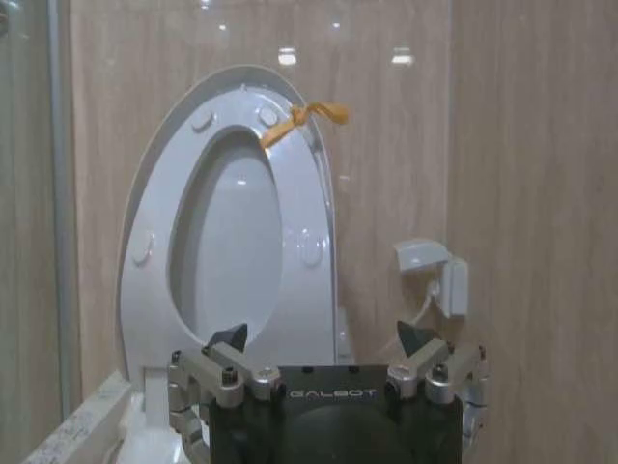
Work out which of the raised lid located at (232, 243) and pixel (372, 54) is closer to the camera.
raised lid located at (232, 243)
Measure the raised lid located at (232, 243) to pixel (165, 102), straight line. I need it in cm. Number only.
48.0
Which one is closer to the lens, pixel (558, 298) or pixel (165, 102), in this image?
pixel (558, 298)
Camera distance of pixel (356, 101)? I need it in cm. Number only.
81.3
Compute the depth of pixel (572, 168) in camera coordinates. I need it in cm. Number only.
39.2
